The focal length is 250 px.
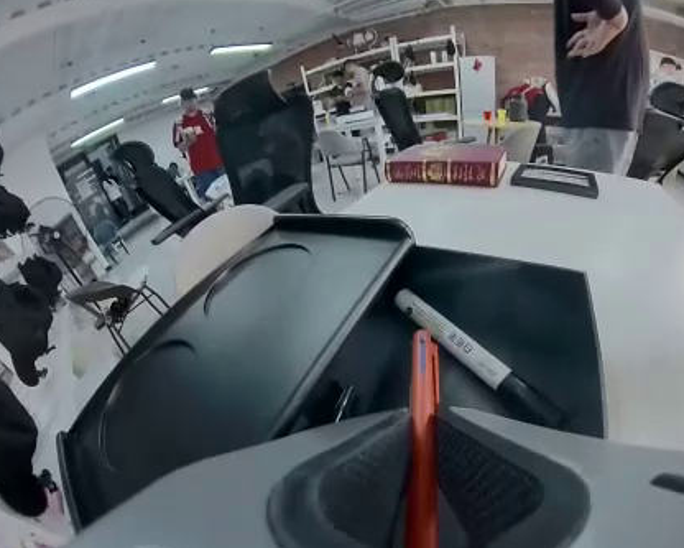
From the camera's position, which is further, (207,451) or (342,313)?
(342,313)

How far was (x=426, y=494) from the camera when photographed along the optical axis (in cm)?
8.4

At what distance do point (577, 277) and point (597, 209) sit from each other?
277 mm

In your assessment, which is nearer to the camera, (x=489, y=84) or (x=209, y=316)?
(x=209, y=316)

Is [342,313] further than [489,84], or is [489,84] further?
[489,84]

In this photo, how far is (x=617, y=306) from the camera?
0.121 m

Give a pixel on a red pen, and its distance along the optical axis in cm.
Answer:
(421, 418), 10.0 cm

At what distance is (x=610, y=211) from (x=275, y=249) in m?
0.435

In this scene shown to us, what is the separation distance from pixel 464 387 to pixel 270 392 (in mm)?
106

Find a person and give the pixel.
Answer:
(602,30)

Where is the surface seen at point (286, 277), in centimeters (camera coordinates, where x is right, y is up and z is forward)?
(-3.6, -0.2, 16.6)

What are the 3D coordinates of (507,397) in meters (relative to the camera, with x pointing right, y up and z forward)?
(0.087, -0.069, 0.106)

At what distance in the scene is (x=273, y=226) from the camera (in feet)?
0.765

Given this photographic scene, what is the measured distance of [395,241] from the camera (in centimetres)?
16.2

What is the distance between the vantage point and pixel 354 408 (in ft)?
0.461

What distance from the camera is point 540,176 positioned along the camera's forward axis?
0.329m

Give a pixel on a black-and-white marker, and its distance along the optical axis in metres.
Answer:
[466,352], 0.131 metres

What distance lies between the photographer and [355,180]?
3.225 m

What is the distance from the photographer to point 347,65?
3576 millimetres

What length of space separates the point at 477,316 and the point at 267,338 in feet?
0.444
